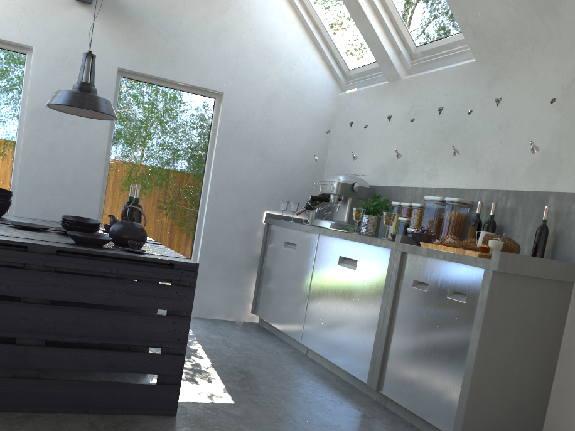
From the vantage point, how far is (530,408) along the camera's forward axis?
3.05 m

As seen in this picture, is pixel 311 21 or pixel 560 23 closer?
pixel 560 23

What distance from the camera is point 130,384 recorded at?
8.46 ft

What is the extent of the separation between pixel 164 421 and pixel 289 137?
134 inches

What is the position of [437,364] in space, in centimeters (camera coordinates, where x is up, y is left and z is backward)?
(-83, -81, -311)

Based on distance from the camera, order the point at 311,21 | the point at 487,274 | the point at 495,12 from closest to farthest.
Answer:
the point at 487,274 → the point at 495,12 → the point at 311,21

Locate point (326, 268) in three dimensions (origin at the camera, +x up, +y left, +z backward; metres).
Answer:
(-0.41, -0.29, -4.28)

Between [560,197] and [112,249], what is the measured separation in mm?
2459

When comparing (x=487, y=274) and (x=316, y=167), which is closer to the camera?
(x=487, y=274)

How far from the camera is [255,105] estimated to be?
527cm

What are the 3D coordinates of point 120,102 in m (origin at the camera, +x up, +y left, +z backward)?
(1.00, 1.46, -4.78)

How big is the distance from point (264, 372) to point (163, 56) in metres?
2.87

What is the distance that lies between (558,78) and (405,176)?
4.38 feet

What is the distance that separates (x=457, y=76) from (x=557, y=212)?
135 centimetres

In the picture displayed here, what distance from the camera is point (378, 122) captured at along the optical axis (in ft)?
16.2

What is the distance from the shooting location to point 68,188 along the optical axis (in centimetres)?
456

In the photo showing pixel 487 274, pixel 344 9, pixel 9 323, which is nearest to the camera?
pixel 9 323

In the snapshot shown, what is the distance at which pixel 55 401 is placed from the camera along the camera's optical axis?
7.96ft

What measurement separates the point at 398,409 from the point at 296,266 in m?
1.61

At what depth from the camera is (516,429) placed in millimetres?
3023

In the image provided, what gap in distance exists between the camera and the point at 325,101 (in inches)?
220

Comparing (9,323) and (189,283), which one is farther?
(189,283)

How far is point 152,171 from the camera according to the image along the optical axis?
16.2ft
